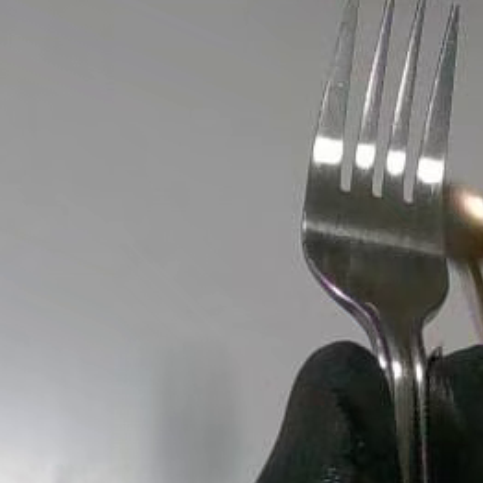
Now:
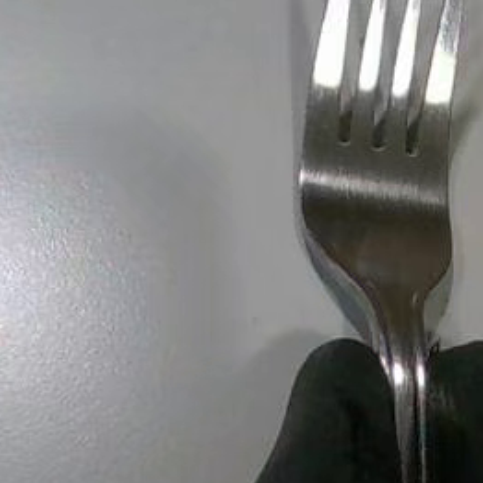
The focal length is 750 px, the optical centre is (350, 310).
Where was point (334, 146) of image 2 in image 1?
moved
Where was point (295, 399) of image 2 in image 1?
on the gripper
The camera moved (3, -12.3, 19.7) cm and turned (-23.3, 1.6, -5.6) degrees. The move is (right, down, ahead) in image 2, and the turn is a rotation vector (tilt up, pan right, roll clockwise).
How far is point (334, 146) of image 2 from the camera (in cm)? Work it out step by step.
In image 1: it moved, so can't triangulate
Depth by eye ≈ 11.0 cm
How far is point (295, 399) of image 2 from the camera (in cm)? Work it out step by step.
In image 1: it moves with the camera, so can't triangulate
Depth by eye ≈ 8.2 cm
